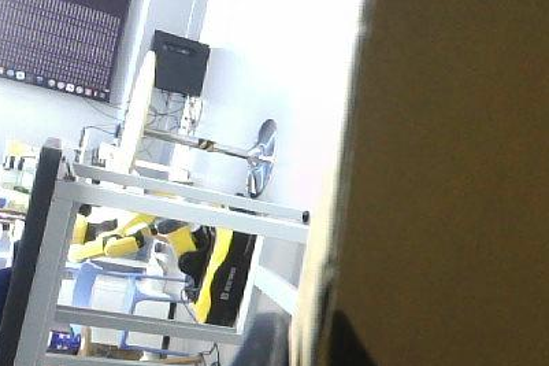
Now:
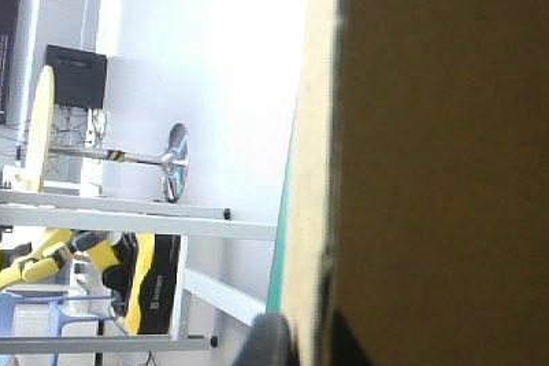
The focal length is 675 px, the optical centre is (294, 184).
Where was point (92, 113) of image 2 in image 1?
[189, 100]
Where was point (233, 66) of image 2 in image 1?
[329, 68]
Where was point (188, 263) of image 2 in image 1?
[261, 261]
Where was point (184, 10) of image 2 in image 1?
[288, 8]
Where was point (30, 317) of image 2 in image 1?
[108, 289]
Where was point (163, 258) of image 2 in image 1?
[238, 252]
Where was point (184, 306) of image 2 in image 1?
[252, 302]
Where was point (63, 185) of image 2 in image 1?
[154, 167]
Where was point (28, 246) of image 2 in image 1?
[113, 222]
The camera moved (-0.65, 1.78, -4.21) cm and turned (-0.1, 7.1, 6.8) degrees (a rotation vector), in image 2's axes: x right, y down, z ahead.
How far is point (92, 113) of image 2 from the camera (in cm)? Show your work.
Match in image 1: (189, 100)
Lens distortion: small
Without the rotation = (189, 100) rotated by (0.1, -7.1, -6.8) degrees = (92, 115)
Parallax in y = 115 - 113 = 2 px, too small to triangulate
Estimated depth ≈ 662.3 cm
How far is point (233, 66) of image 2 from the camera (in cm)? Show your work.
Match in image 1: (329, 68)
Lens distortion: small
Without the rotation = (329, 68) rotated by (0.1, -7.1, -6.8) degrees = (231, 68)
Parallax in x = 231 - 233 = -2 px, too small to triangulate
Estimated depth ≈ 330.0 cm
